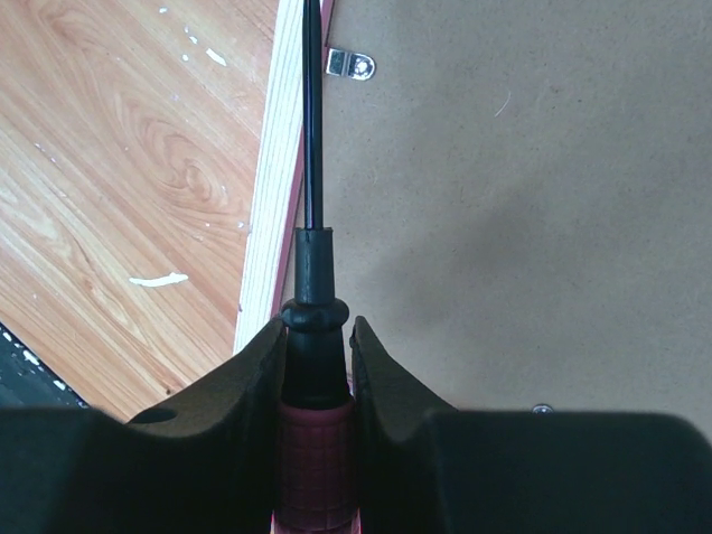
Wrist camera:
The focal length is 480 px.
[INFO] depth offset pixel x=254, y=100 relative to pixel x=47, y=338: -8.5 centimeters
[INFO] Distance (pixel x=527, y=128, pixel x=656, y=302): 7.4 centimeters
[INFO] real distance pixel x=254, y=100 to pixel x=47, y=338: 19.1 centimeters
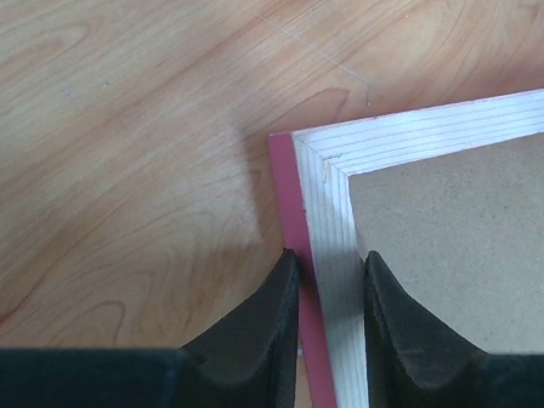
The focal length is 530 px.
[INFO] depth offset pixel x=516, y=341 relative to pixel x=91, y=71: 4.4 centimeters
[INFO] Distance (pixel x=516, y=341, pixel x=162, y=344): 12.1 centimeters
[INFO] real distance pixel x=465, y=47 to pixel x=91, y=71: 11.9 centimeters
